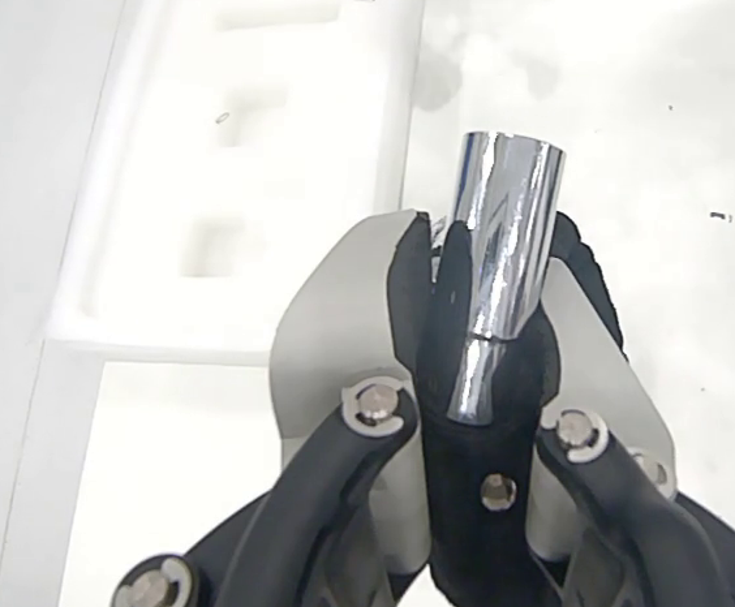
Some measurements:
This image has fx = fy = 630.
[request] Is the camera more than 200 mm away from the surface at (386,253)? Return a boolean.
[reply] false
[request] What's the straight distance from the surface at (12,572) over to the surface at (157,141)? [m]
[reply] ~1.035 m
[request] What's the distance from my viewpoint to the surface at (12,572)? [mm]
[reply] ~1168 mm
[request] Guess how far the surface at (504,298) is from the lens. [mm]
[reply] ~109 mm
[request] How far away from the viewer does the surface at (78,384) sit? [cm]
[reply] ~123.1 cm
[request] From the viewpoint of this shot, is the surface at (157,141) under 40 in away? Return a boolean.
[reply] true
